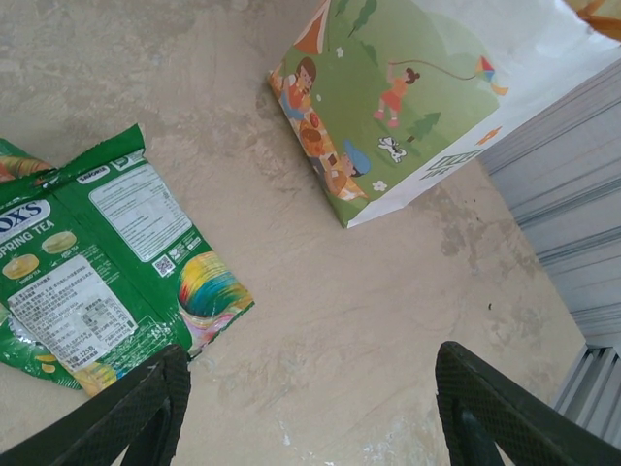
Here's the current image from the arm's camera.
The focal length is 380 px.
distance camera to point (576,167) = 60.1 cm
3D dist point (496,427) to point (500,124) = 30.2 cm
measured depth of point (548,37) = 22.0 cm
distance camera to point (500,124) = 31.1 cm
